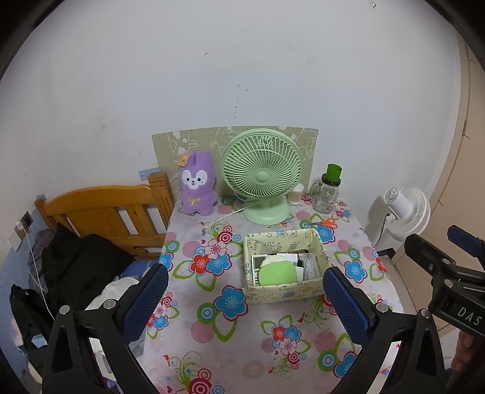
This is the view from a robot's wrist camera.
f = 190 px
The estimate for the length of the purple plush near (x=197, y=175) is 0.22 m.
The image puts the purple plush near (x=197, y=175) at a depth of 0.61 m.
The segment joining the yellow patterned fabric bin near (x=305, y=238) and the purple plush near (x=197, y=175) has a length of 0.40 m.
